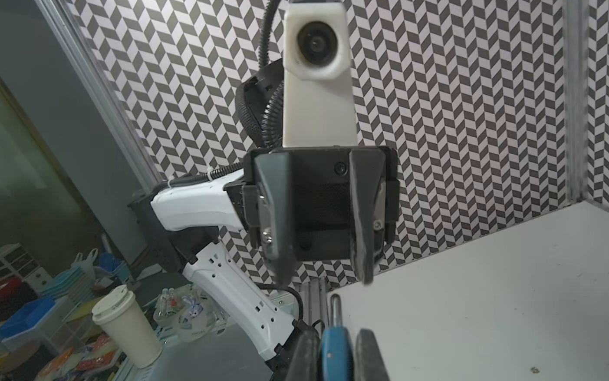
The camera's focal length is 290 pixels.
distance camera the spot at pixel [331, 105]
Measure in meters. 0.171 meters
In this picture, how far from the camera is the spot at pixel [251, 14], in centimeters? 59.3 centimeters
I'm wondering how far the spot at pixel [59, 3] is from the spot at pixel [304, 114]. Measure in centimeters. 66.5 centimeters
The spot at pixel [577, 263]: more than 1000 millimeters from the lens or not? no
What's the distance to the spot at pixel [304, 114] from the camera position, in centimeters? 17.4 centimeters
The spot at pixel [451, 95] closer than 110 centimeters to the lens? yes
